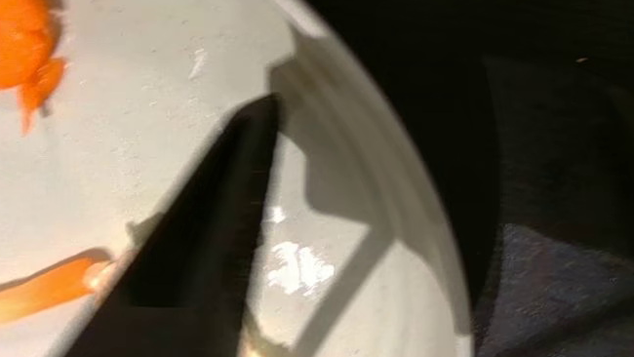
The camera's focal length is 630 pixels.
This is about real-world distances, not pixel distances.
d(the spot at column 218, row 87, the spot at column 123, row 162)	33 millimetres
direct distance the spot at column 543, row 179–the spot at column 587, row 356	51 millimetres
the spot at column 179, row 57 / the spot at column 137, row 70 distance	11 millimetres
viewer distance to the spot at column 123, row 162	155 millimetres
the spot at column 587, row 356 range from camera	154 millimetres
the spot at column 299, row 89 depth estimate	132 millimetres
